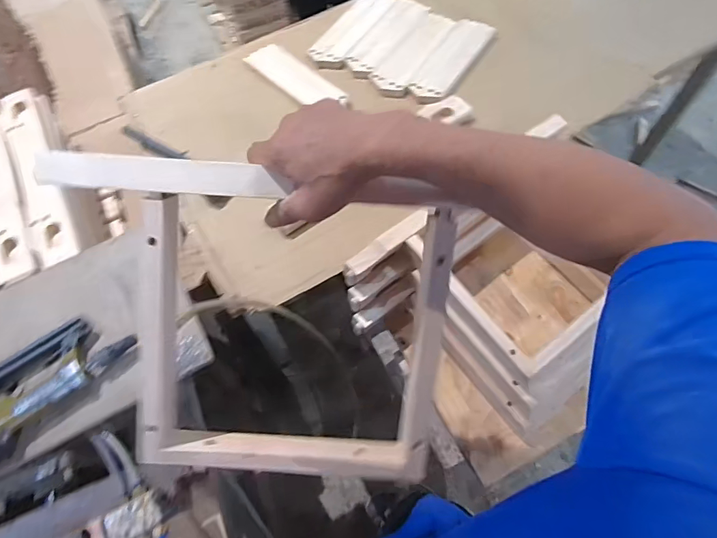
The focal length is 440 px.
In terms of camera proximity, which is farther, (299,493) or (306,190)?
(299,493)

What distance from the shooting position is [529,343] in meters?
0.789

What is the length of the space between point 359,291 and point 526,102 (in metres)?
0.697

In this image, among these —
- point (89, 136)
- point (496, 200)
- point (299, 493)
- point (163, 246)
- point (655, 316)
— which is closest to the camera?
point (655, 316)

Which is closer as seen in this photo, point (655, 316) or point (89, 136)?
point (655, 316)

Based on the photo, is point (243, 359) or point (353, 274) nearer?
point (353, 274)

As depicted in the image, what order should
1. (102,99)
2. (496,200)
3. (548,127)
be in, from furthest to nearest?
(102,99) > (548,127) > (496,200)

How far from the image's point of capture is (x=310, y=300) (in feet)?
5.490

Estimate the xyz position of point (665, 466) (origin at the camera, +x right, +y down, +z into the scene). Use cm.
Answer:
(14.2, 9.2, 21.1)

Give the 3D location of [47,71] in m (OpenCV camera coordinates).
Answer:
(-0.926, -0.587, 1.264)

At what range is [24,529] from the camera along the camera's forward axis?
586 mm

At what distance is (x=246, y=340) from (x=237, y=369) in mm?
96

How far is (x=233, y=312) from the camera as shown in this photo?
82.3 centimetres

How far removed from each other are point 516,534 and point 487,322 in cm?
37.9

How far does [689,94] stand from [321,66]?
1.112 m

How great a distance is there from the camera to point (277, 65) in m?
1.062

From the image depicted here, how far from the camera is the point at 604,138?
2.136m

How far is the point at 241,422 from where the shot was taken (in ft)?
4.474

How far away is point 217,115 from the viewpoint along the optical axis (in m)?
1.027

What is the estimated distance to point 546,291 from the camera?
819 millimetres

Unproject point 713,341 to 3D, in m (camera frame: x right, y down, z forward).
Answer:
(0.185, 0.038, 0.240)

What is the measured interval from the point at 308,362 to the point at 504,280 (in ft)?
2.930

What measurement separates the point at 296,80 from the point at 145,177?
2.465 feet
